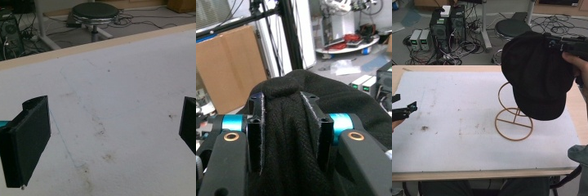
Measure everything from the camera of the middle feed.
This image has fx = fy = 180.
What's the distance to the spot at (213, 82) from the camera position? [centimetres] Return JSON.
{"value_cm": 184.1}
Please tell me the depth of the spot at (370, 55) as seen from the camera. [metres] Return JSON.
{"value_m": 2.787}
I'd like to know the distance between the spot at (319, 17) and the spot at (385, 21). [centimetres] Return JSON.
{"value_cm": 101.1}
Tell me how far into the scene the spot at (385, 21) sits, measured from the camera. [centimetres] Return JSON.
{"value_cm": 303.4}
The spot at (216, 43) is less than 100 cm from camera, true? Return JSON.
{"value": false}
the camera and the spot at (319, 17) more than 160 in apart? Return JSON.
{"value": false}
